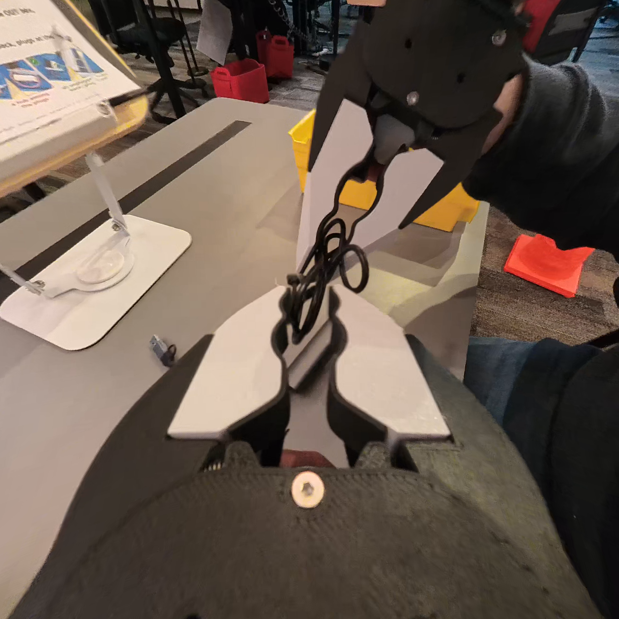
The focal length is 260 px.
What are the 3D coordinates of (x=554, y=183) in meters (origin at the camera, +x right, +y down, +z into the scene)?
(0.209, -0.107, 0.222)

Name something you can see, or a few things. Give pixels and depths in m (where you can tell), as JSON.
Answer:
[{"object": "yellow bin", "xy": [435, 207]}, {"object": "instruction board", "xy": [50, 84], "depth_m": 0.252}, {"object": "grey hub", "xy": [308, 358], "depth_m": 0.288}, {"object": "table", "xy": [213, 271], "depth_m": 0.378}]

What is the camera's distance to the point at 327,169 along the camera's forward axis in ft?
0.501

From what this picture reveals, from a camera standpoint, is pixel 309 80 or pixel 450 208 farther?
pixel 309 80

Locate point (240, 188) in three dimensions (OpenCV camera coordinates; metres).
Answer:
(-0.131, -0.230, 0.495)

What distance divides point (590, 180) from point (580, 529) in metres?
0.269

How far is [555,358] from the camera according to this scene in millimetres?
307

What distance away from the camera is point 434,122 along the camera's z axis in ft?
0.445

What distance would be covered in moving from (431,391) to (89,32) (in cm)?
47.6

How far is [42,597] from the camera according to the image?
0.040m

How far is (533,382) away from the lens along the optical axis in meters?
0.289

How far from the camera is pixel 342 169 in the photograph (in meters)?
0.151

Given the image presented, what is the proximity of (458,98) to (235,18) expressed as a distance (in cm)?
349.1

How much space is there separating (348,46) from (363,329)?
0.148 metres

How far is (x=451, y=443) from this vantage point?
60 mm

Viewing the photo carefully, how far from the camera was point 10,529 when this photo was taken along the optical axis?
21.9cm

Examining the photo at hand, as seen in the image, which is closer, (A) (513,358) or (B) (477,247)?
(A) (513,358)

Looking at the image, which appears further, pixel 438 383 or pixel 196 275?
pixel 196 275
